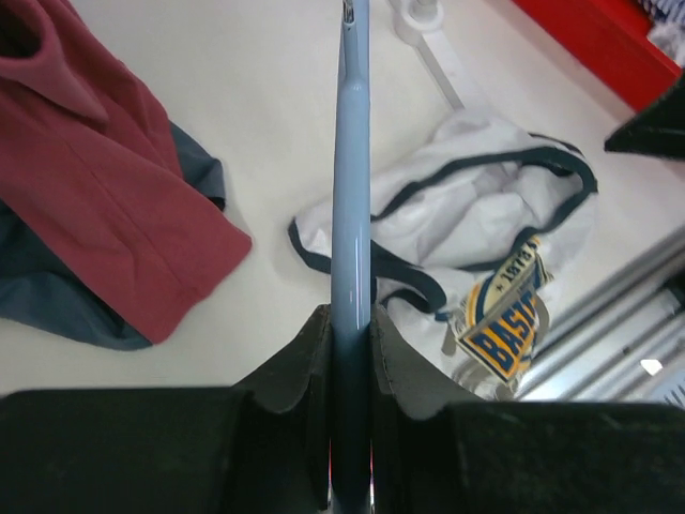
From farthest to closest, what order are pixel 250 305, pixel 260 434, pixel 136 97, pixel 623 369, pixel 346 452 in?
pixel 623 369, pixel 250 305, pixel 136 97, pixel 346 452, pixel 260 434

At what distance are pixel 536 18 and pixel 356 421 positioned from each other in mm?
626

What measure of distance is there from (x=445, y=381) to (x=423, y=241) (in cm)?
34.2

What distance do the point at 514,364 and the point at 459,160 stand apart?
209mm

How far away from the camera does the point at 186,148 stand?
0.428m

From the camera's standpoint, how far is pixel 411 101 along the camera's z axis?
1.639ft

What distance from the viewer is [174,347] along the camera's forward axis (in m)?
0.395

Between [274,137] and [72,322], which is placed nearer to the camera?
[72,322]

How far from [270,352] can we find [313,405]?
1.143ft

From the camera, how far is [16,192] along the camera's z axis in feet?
0.824

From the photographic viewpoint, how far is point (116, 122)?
1.096 feet

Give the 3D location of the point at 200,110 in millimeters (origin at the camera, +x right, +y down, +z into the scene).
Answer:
(-164, -163, 462)

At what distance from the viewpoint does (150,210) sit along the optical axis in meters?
0.340

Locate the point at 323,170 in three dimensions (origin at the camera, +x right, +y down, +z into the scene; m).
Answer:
(-0.027, -0.096, 0.462)

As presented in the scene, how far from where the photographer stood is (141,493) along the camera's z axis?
0.029 m

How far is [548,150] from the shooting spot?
41.2 centimetres

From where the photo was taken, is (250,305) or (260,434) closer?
(260,434)
